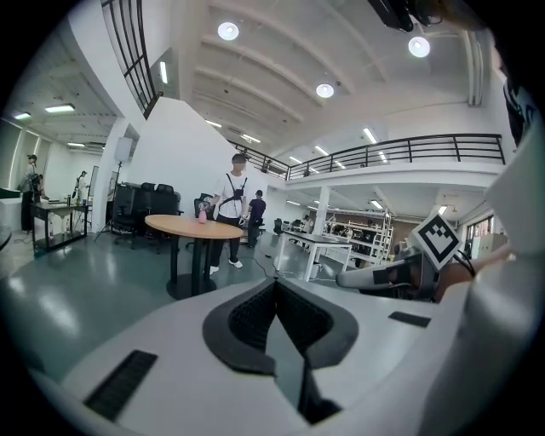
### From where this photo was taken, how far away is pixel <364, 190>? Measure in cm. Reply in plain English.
Pixel <364, 190> lies at roughly 374.3 centimetres from the camera.

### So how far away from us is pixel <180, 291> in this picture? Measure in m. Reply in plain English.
The z-distance from the camera to pixel <180, 291> is 1.051 metres.

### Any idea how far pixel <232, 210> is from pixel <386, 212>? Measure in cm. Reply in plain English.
From pixel <232, 210> to pixel <386, 212> it is 333.6 centimetres.

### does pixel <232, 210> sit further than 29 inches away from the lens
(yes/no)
yes

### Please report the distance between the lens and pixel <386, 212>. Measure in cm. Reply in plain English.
The distance between the lens and pixel <386, 212> is 250.4 centimetres.

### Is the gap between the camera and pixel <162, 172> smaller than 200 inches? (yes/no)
yes

